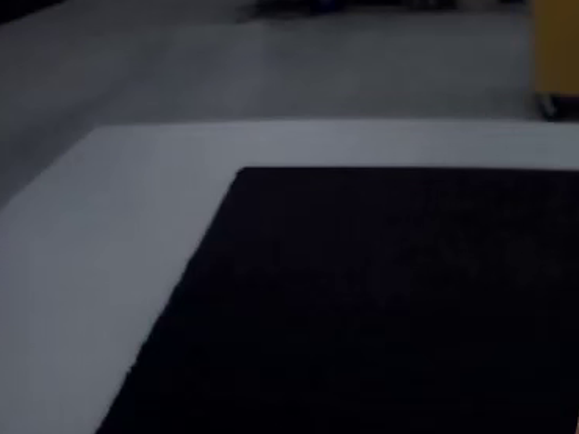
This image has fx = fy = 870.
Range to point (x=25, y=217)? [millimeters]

about 823 millimeters

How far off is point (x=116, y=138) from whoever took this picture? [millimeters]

about 1050 millimeters

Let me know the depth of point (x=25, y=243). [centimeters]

about 75.6 centimeters

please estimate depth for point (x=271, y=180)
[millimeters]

about 870 millimeters

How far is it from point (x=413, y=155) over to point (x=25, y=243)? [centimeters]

about 42.3 centimeters

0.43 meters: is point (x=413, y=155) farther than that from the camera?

yes

